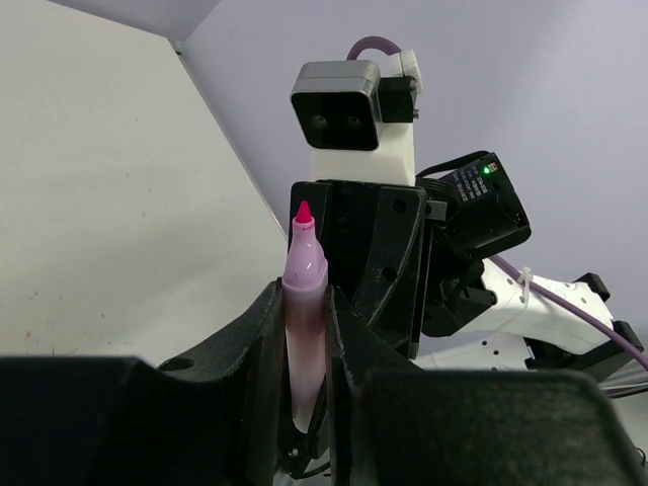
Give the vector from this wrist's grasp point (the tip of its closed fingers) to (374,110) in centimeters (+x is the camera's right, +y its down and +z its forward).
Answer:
(3.1, -8.3, 4.2)

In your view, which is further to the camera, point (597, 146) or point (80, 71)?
point (597, 146)

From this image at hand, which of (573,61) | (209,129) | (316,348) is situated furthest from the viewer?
(209,129)

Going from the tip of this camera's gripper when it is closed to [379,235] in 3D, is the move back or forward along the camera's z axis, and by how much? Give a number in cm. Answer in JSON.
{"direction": "forward", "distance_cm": 4.0}

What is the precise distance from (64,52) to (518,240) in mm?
641

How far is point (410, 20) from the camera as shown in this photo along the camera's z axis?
2.299ft

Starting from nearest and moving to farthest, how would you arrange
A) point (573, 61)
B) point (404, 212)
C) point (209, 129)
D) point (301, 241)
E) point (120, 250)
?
point (301, 241), point (404, 212), point (120, 250), point (573, 61), point (209, 129)

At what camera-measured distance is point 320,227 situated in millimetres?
203

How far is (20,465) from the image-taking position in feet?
0.095

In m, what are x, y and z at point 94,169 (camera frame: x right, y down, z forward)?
(-0.297, -0.099, 0.513)

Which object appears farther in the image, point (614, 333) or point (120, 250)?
point (120, 250)

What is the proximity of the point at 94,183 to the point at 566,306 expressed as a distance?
559 mm

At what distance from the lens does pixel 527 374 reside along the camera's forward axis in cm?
3.4

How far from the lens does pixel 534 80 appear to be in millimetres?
660

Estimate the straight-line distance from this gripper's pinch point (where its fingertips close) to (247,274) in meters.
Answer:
0.537

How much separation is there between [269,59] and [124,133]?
1.187 feet

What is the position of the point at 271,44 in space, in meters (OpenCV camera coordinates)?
(-0.103, -0.409, 0.799)

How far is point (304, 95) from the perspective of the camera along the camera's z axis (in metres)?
0.193

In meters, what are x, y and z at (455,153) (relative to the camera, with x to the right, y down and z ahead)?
(0.244, -0.170, 0.728)

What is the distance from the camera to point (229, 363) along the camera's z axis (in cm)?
7.5

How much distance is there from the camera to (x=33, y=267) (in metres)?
0.398

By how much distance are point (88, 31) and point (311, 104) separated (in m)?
0.619

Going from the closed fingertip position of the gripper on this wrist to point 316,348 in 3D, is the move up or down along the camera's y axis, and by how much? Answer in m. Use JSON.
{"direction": "down", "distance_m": 0.022}

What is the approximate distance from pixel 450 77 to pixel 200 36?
53.4 centimetres

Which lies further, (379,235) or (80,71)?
(80,71)

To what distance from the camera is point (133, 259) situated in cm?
49.8

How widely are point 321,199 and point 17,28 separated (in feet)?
1.863
